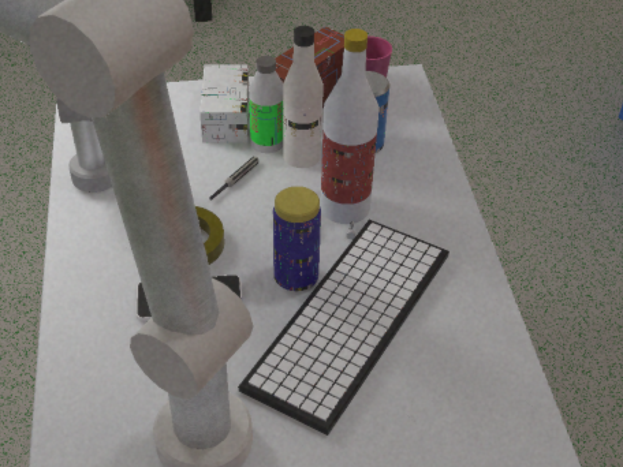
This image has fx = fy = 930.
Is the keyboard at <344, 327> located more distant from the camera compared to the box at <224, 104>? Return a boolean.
False
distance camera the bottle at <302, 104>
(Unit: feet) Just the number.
4.6
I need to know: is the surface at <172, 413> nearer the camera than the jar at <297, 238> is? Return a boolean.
True
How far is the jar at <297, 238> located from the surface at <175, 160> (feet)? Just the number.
1.4
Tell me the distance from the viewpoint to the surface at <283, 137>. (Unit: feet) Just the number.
4.9
